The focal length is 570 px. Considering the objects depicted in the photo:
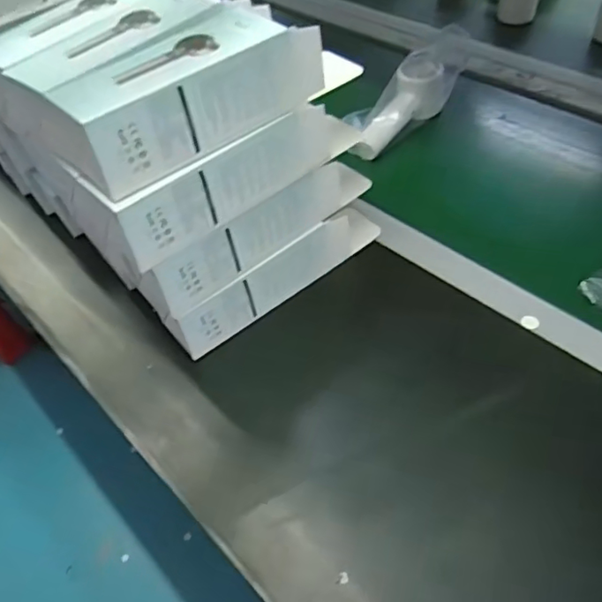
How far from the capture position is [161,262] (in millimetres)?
431

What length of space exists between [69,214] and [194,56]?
1.064 ft

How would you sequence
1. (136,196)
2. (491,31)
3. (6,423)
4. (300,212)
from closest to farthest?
(136,196)
(300,212)
(491,31)
(6,423)

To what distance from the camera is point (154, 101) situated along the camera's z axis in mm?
365

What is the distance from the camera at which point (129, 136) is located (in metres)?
0.37

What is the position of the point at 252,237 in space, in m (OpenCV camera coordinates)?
(-0.041, -0.053, 0.483)

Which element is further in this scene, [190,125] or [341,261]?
[341,261]

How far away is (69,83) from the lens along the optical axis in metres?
0.38

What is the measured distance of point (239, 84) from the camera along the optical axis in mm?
401

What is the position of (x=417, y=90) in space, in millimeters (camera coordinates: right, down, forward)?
(144, -259, 704)

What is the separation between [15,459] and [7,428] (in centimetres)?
8.8

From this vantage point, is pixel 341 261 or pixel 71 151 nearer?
pixel 71 151

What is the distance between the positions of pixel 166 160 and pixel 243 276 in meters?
0.14

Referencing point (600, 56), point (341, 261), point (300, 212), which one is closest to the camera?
point (300, 212)

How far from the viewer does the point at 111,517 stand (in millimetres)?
1193

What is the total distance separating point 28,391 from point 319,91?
1258 mm

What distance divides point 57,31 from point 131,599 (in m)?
1.01

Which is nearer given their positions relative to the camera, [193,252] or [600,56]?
[193,252]

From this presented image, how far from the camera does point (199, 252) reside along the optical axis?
0.45 meters

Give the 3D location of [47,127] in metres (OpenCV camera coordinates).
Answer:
(-0.190, -0.130, 0.430)

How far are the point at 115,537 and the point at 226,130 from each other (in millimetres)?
1017

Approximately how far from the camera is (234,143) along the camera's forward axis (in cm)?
41.9

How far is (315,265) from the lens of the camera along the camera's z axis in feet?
1.83
